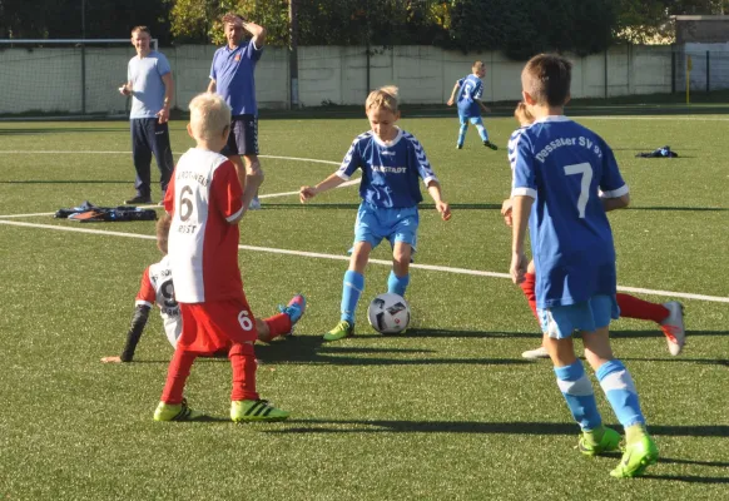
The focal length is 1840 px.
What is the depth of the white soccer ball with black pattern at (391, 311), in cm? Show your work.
Edge pixels: (367, 313), (410, 313)
Physical size: about 28.3 cm
Size in the image = 410 - 367 = 43 px
Distance = focal length * physical size / size in the image = 1840 * 28.3 / 43 = 1211.0 cm
